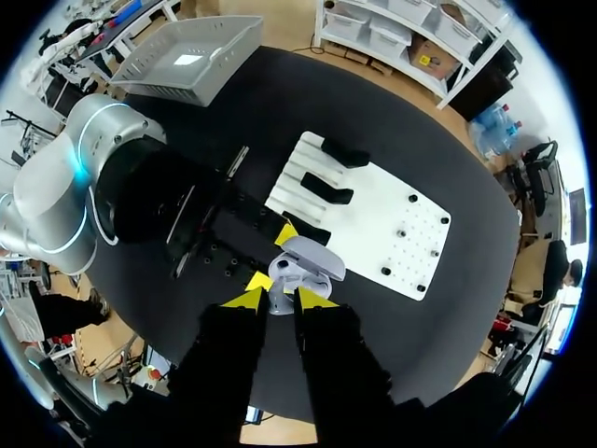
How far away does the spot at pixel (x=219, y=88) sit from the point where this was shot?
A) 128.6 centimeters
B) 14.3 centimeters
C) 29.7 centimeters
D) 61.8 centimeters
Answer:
C)
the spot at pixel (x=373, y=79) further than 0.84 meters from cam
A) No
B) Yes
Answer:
B)
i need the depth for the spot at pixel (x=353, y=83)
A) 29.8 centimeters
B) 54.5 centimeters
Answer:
A)
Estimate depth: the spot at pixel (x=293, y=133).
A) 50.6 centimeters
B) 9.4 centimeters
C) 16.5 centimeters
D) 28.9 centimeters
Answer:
D)
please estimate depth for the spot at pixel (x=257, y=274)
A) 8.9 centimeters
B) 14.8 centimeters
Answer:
B)
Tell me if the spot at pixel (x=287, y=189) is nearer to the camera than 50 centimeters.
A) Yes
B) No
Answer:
A)
